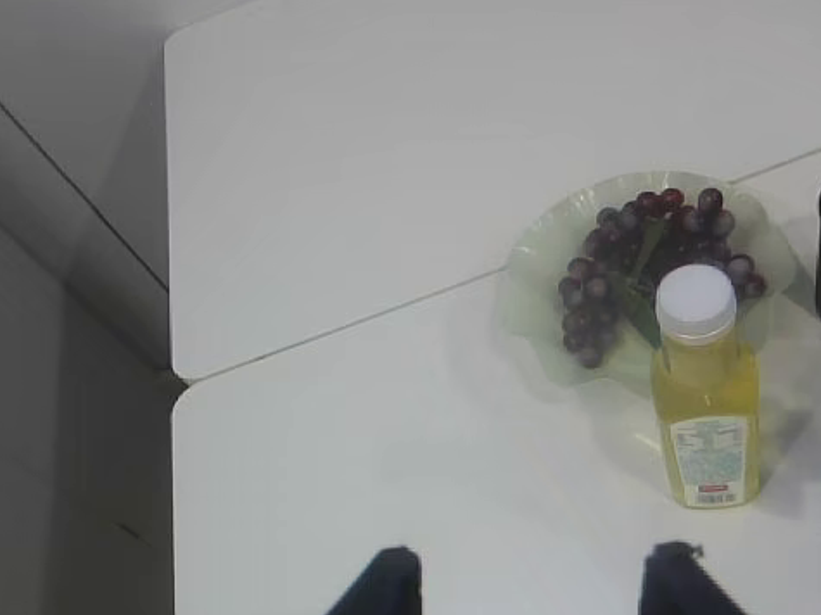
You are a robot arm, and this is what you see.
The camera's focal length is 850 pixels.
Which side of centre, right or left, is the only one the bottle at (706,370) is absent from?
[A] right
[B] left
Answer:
[B]
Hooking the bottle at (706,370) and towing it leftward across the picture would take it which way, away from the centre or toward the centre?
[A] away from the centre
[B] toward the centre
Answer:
[B]
